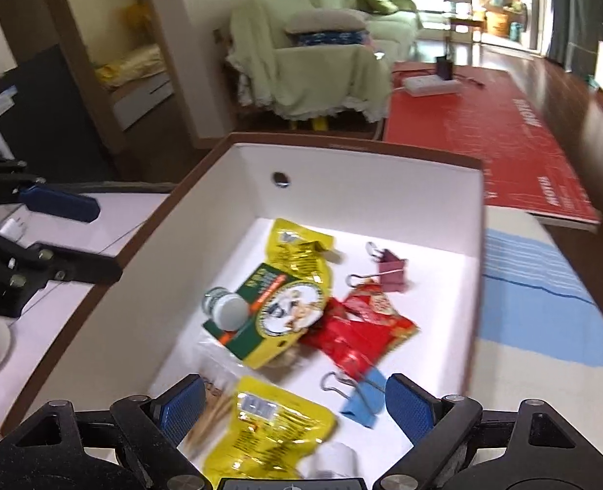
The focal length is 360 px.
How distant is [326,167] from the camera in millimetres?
344

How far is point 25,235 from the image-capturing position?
0.55 meters

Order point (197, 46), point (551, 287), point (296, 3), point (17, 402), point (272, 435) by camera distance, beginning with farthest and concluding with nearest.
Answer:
point (296, 3), point (197, 46), point (551, 287), point (272, 435), point (17, 402)

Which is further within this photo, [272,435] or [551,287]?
[551,287]

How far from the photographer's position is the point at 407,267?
344mm

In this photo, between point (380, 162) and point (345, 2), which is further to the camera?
point (345, 2)

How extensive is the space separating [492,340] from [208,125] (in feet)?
7.22

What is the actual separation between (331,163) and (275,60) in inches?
70.84

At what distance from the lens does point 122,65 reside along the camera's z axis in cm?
301.9

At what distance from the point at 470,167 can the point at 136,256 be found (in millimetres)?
281

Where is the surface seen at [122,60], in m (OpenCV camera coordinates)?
(-1.841, -2.028, 3.170)

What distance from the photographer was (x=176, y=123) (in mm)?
2690

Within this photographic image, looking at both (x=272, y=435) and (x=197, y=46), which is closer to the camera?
(x=272, y=435)

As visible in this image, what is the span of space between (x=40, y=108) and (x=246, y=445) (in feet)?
3.37

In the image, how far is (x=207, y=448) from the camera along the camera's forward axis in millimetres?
240

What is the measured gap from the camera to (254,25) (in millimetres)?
1770

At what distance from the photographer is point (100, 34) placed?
3.00 metres

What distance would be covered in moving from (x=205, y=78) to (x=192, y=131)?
40.3 centimetres

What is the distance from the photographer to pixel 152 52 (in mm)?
3257

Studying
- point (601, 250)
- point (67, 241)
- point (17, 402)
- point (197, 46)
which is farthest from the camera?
point (197, 46)

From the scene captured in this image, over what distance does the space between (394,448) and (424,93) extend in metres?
0.86

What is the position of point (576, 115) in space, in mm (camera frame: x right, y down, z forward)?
(2150, -1101, 2130)

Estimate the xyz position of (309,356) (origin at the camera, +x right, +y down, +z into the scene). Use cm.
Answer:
(0.7, 9.1, 28.8)
